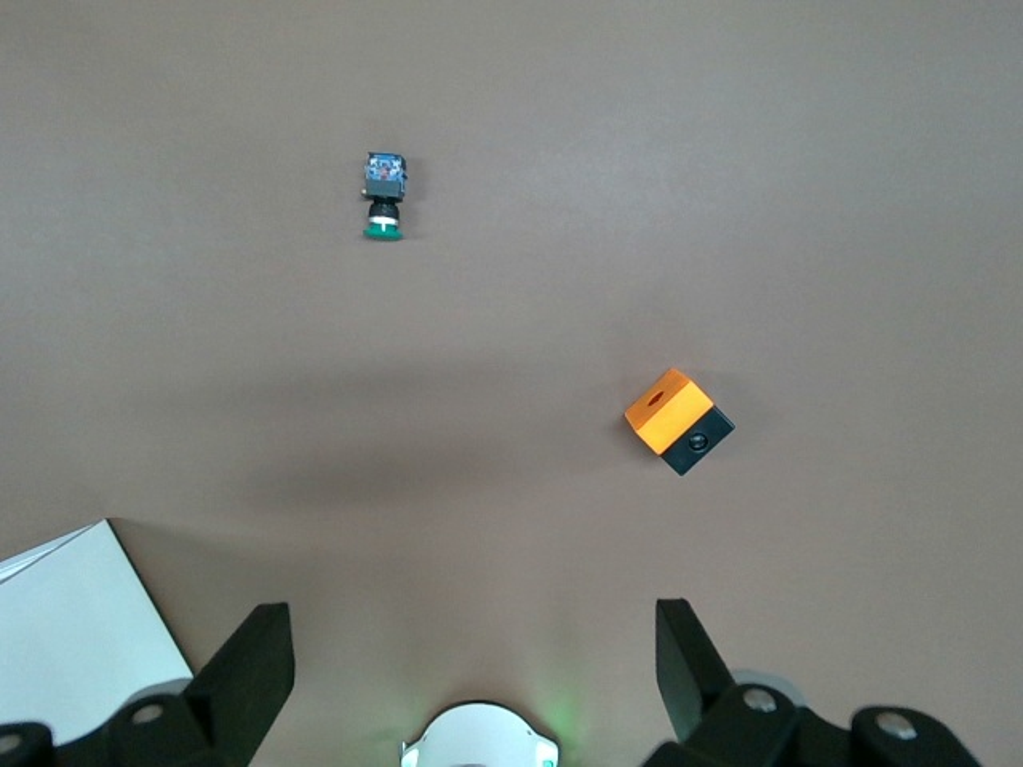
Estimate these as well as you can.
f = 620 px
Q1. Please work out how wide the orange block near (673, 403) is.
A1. Maybe 2.8 in.

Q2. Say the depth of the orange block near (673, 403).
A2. 23.1 in.

